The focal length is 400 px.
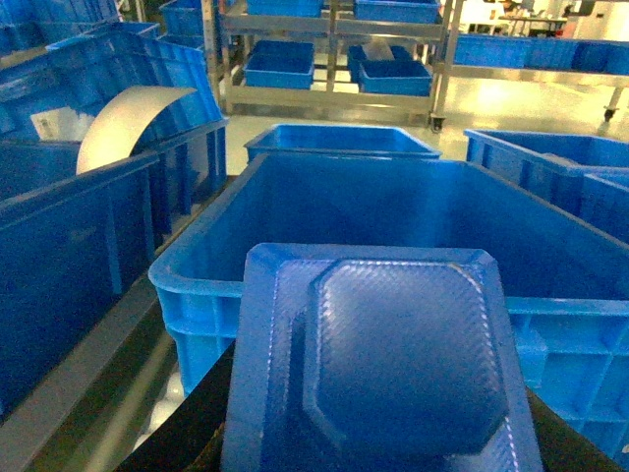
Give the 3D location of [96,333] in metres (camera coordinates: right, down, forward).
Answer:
(-0.227, 0.088, 0.395)

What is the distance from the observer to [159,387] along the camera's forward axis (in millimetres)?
370

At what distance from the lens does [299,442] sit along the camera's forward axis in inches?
2.30

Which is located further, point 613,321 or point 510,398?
point 613,321

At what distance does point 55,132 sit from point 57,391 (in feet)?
1.44

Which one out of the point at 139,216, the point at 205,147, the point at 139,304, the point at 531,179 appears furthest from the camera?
the point at 205,147

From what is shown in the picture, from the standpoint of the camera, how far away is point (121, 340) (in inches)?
15.13

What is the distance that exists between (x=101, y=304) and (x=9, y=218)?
17.9 cm

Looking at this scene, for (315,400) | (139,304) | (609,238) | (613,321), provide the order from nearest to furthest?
(315,400) < (613,321) < (609,238) < (139,304)

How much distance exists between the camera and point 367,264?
0.219 feet

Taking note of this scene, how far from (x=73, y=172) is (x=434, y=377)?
0.63 metres

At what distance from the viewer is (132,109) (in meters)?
0.53

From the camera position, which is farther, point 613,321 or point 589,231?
point 589,231

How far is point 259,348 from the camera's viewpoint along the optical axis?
0.06 metres

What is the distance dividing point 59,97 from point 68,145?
3.15 inches

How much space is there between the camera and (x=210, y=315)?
0.689 feet

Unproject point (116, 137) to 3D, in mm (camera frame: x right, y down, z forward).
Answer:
(-269, -141, 513)

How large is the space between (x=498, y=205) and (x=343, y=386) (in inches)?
18.79

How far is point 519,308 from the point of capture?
19.8cm

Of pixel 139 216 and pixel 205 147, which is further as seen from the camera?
pixel 205 147

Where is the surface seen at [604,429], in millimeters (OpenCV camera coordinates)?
(171, 111, 240)

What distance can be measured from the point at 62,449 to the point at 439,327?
1.115ft

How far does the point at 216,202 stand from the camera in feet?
1.14
